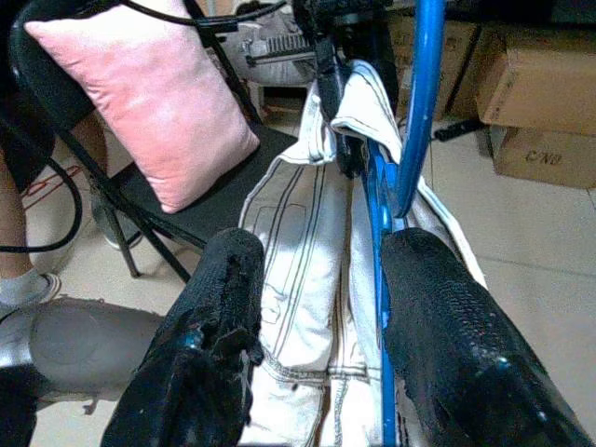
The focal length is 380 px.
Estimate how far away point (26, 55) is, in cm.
62.3
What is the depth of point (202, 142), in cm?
76.1
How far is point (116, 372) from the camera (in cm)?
32.3
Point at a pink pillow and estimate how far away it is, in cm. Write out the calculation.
Position in the image: (141, 103)
Edge pixels: (104, 117), (201, 43)
Apparent size = sqrt((201 - 104)**2 + (117 - 43)**2) = 122 px
Real size ~ 23.2 cm
Distance = focal length * real size / apparent size = 380 * 23.2 / 122 = 72.3 cm
